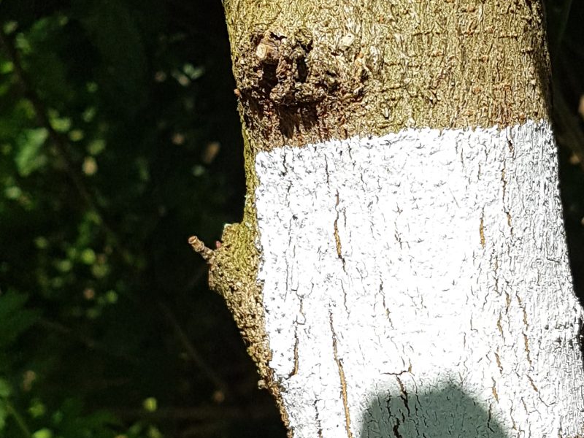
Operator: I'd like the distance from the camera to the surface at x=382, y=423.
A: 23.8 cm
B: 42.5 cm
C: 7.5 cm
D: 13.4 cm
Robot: B
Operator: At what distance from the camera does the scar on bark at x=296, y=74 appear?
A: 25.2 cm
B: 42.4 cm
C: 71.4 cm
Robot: B
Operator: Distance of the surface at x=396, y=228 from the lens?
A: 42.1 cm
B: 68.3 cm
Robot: A
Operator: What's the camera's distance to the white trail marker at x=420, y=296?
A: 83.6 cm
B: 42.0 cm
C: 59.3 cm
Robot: B
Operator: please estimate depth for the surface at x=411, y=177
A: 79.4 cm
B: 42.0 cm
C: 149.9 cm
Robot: B
